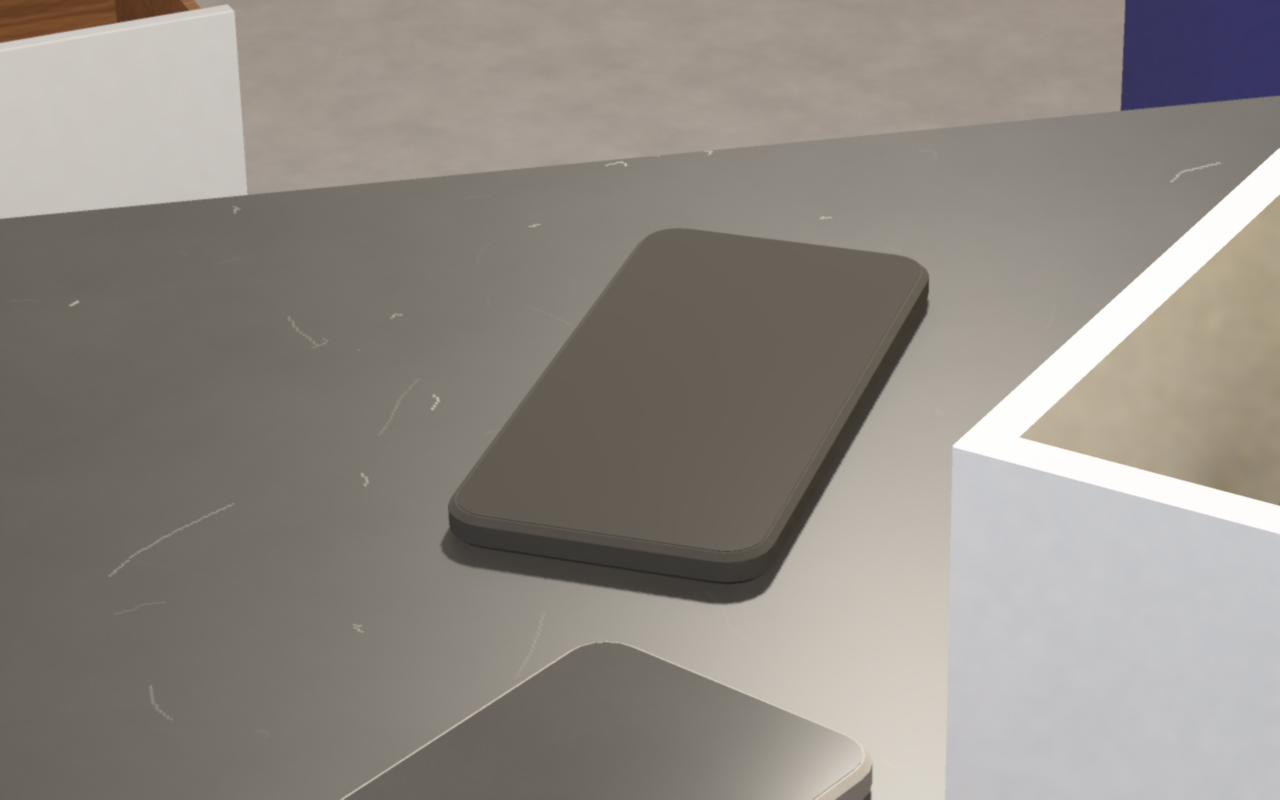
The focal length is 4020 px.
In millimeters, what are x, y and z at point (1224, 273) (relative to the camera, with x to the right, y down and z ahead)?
(94, -20, 650)

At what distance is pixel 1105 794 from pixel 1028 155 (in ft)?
1.636

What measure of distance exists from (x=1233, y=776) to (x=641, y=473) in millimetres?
341

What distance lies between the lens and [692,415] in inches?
36.99

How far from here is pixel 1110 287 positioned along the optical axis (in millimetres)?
1013

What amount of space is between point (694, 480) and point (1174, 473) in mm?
271

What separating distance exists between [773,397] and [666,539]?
71 millimetres

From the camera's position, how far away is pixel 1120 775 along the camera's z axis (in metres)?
0.599

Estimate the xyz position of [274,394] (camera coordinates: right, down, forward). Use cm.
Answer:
(-8.8, -0.1, 97.0)

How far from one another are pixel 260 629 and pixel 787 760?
131mm

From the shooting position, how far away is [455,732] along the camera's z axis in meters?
0.821

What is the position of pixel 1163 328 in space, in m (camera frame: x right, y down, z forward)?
(0.082, -0.011, 0.632)

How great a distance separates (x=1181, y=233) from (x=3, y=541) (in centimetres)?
32.1

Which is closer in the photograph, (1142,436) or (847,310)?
(1142,436)

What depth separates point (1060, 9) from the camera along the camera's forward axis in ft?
10.791

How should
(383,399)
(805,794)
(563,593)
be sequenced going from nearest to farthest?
(805,794) → (563,593) → (383,399)

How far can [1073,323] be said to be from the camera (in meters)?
0.996

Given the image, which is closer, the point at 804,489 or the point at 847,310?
the point at 804,489

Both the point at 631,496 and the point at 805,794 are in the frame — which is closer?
the point at 805,794

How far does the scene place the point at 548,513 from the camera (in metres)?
0.900

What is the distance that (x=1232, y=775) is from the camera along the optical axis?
0.588m

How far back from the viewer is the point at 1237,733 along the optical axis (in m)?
0.584

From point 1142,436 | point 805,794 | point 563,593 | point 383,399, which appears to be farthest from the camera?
point 383,399
